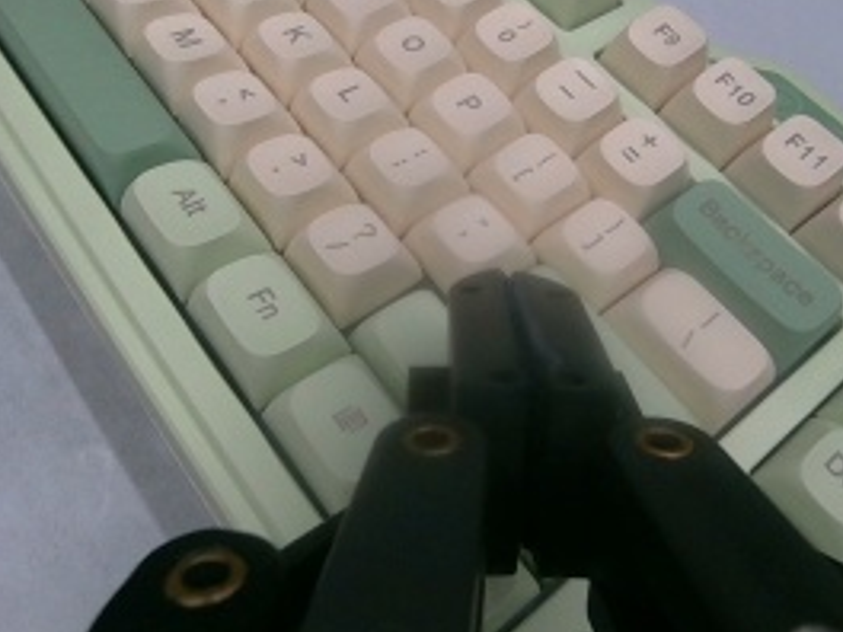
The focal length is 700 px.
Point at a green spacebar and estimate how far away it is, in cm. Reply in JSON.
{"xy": [122, 135], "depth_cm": 12.1}
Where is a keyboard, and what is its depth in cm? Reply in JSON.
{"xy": [311, 119], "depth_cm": 13.2}
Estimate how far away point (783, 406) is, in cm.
11.8
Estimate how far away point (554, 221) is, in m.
0.13
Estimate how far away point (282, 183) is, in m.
0.12
